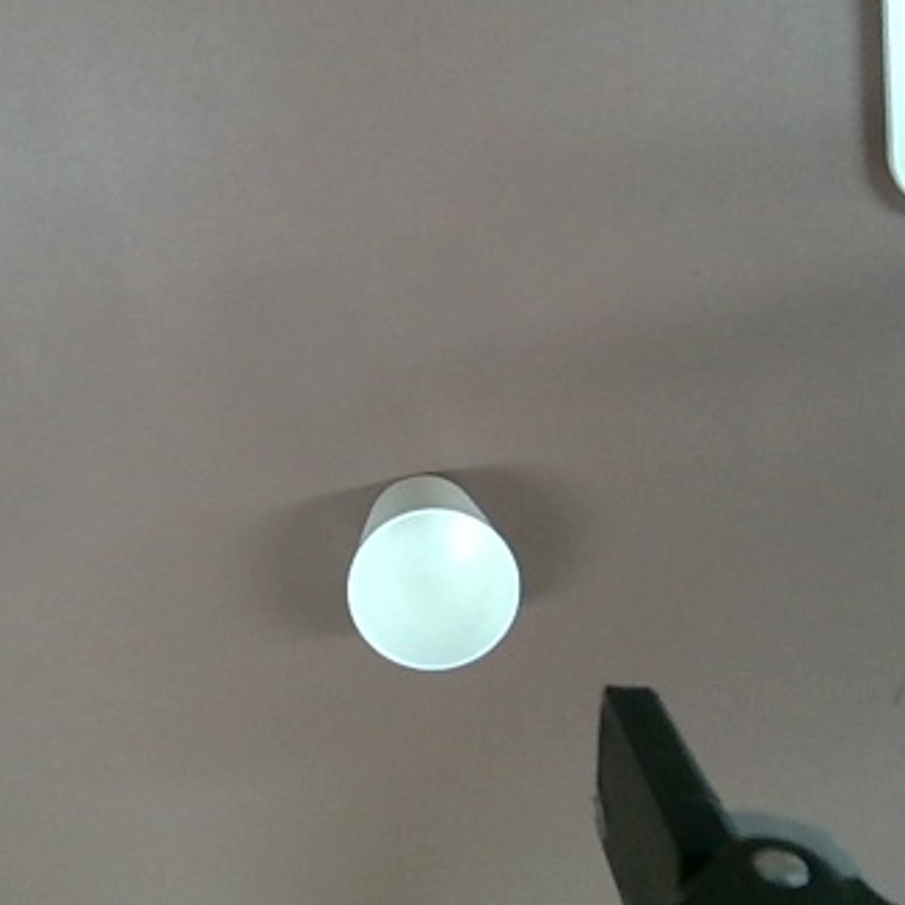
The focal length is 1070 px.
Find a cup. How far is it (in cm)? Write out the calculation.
Location: (434, 578)
Opposite edges: (367, 519), (496, 647)
Size in the image = sqrt((496 - 367)^2 + (647 - 519)^2) = 182 px
Actual size ≈ 8.0 cm
Depth = focal length * actual size / size in the image = 1070 * 8.0 / 182 = 47.0 cm
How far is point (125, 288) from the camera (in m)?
0.538
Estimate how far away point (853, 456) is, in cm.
54.8
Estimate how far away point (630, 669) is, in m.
0.570
